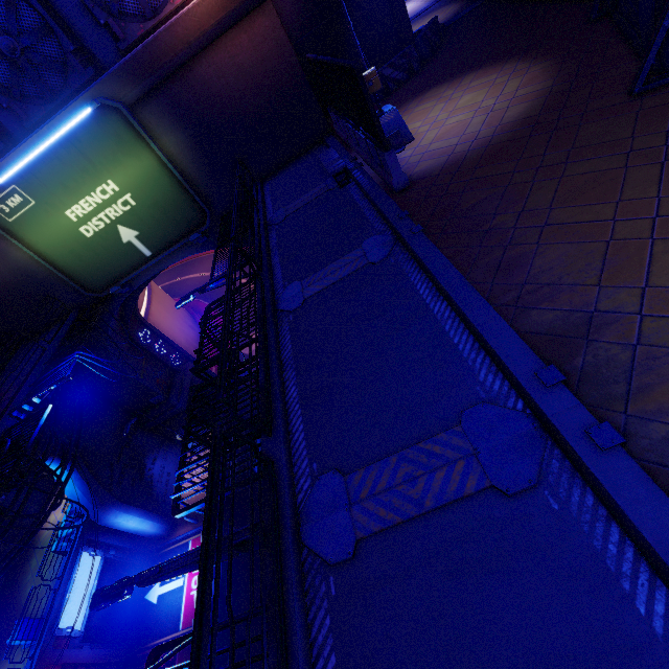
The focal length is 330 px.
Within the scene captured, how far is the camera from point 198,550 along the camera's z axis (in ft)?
15.6

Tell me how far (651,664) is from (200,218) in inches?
682

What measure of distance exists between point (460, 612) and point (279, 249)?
356 inches

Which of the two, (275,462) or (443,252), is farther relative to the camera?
(443,252)

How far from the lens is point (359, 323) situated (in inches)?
248

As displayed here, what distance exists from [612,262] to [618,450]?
2638 mm

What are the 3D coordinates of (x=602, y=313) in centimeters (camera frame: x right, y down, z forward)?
(332, -27, 414)

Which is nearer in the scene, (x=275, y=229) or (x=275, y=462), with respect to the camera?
(x=275, y=462)

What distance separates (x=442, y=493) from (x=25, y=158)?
17.2m

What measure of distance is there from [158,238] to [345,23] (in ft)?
41.8

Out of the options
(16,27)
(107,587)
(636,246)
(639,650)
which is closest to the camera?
(639,650)

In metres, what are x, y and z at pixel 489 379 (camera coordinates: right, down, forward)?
(2.04, 0.60, 4.40)

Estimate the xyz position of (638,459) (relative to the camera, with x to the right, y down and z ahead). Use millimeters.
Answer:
(2840, 1168, 3129)

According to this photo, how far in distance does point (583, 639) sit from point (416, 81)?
1678cm

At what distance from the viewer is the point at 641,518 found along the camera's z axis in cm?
285

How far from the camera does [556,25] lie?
10.3 meters

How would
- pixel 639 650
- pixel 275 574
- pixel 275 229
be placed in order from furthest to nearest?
pixel 275 229 > pixel 275 574 > pixel 639 650

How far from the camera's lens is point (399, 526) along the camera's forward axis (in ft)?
12.6

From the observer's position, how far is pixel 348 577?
375 centimetres

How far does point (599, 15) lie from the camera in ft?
30.3

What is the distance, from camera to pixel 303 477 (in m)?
4.81

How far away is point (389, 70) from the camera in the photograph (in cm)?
1399
